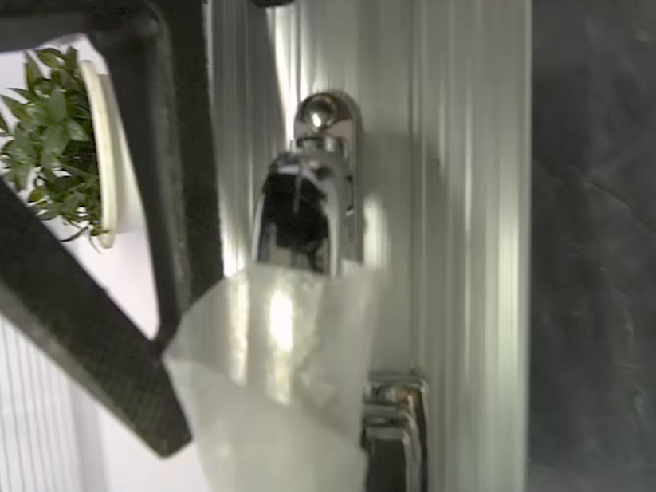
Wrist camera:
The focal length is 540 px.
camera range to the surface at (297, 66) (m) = 0.12
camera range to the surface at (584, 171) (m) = 0.23
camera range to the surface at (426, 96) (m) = 0.11
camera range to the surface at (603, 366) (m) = 0.23
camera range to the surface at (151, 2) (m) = 0.09
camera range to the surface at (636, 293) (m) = 0.22
